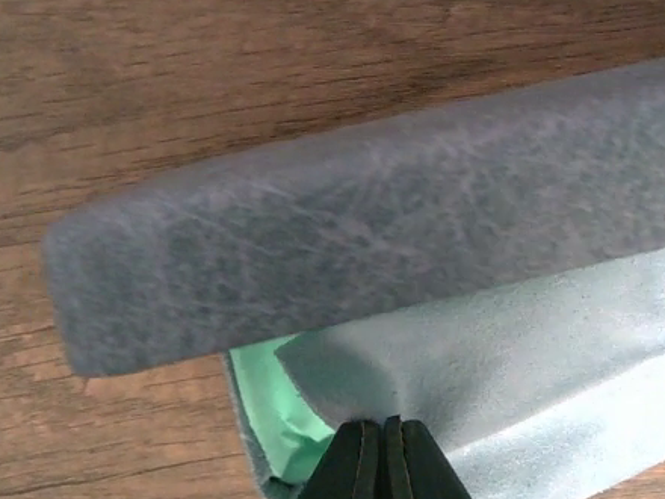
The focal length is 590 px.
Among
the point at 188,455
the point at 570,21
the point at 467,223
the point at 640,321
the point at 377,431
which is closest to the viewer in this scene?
the point at 467,223

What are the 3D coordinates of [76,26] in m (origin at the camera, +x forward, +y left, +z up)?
(0.139, 0.059, 0.051)

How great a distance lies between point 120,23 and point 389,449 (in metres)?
0.114

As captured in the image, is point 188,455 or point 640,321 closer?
point 640,321

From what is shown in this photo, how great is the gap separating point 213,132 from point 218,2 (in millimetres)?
30

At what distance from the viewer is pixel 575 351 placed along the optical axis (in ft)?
0.359

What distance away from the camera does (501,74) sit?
0.137 m

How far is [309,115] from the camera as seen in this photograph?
14.1 cm

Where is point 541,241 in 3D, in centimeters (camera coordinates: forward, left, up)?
(6.0, -2.2, 0.1)

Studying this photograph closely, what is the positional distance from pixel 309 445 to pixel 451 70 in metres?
0.098

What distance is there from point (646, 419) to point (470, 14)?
0.098 m

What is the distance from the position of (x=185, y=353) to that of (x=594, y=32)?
0.123m

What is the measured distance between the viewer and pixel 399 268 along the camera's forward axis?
0.197 ft

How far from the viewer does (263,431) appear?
0.467ft

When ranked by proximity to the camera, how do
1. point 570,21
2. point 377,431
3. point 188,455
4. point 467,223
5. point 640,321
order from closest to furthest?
point 467,223 → point 377,431 → point 640,321 → point 570,21 → point 188,455

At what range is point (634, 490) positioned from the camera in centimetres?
15.3

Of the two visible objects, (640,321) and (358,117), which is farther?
(358,117)

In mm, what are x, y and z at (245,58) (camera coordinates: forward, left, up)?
(139, 20, 45)

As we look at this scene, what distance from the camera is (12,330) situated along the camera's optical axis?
15.2 cm

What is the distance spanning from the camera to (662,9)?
0.133m

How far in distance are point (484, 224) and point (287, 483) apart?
107mm

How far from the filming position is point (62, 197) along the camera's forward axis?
14.6cm

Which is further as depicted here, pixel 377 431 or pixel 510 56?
pixel 510 56
